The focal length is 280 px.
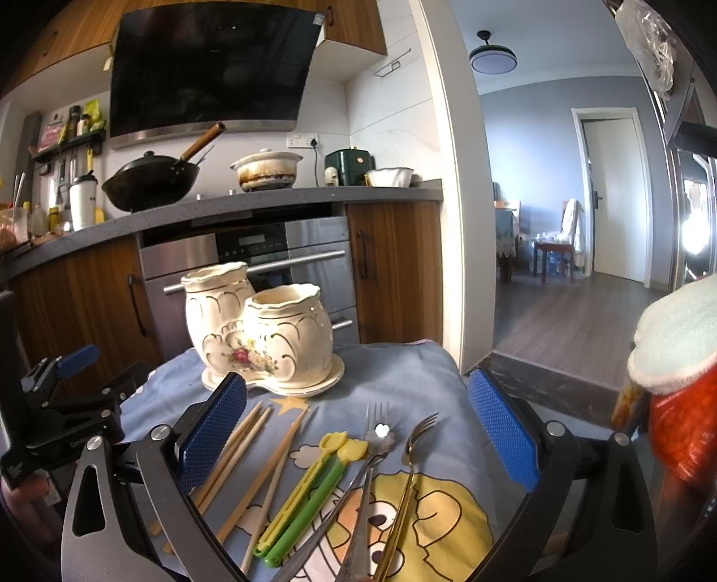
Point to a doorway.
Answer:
(617, 198)

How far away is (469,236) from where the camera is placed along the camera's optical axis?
3.342ft

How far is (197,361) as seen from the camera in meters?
0.375

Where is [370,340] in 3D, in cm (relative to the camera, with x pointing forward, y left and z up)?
(95.4, -4.1, -15.5)

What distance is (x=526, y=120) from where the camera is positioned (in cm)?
254.3

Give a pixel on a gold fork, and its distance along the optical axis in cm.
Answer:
(408, 461), 19.3 cm

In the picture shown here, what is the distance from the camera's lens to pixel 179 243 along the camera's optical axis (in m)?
0.555

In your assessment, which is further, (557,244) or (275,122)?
(557,244)

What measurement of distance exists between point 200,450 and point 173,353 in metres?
0.669

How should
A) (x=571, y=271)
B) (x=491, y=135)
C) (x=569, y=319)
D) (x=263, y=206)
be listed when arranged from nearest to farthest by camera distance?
(x=263, y=206) < (x=569, y=319) < (x=571, y=271) < (x=491, y=135)

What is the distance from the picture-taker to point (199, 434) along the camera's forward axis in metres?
0.069

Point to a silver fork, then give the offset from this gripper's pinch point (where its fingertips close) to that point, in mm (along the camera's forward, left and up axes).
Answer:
(365, 505), offset (26, -3, -113)

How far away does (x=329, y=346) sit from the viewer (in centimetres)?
29.5

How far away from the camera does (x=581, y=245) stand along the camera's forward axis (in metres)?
2.220

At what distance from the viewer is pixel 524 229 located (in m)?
3.074

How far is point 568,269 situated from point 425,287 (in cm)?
254.5

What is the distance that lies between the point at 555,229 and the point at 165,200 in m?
3.711

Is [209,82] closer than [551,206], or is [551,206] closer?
[209,82]

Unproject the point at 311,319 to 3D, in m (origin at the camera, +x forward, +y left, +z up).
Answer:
(0.273, 0.047, -0.024)

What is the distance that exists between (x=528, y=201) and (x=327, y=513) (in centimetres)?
379.4
